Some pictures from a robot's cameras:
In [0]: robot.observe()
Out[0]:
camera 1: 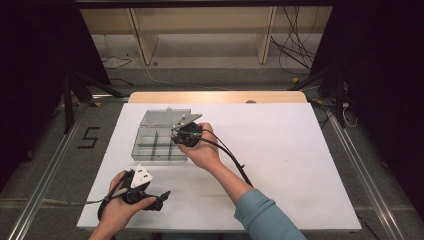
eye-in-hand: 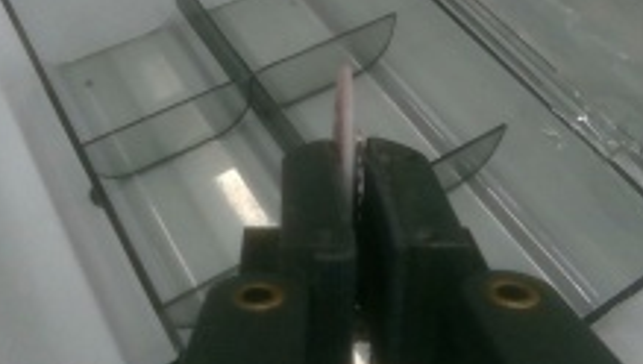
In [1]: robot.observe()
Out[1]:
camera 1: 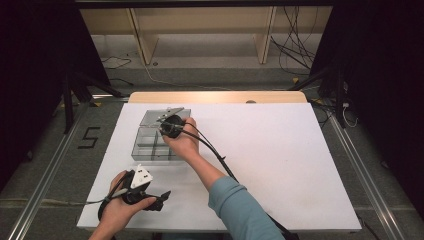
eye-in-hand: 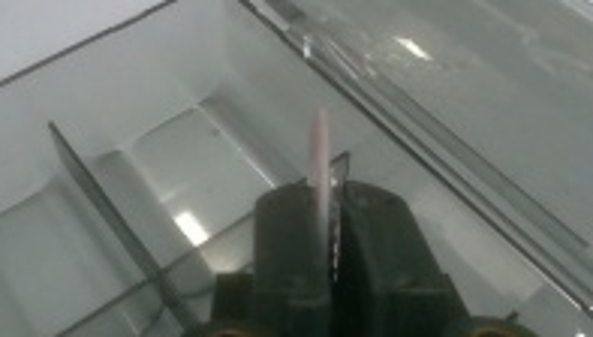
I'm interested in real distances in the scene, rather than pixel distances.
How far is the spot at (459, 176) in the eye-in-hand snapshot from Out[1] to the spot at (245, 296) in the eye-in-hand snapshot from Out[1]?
8.1 cm
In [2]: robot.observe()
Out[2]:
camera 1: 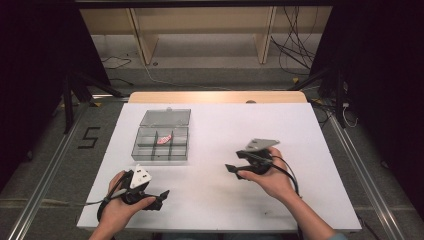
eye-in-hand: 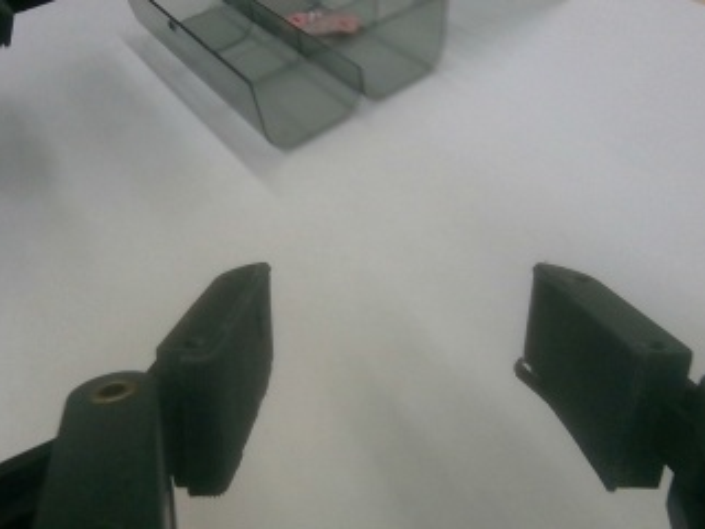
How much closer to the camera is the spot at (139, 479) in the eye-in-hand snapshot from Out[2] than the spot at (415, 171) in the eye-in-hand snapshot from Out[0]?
4.2 cm
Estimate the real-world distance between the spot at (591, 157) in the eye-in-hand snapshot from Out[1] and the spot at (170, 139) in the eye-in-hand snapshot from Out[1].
13.3 cm
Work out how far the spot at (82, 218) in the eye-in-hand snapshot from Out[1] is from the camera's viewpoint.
19.3 cm
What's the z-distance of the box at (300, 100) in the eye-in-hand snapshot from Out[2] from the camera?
23.9 cm
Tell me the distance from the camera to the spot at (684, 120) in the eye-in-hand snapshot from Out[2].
24.2 cm
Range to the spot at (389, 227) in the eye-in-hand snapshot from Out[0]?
8.0 cm
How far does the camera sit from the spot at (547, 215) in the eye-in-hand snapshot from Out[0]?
21.2 cm
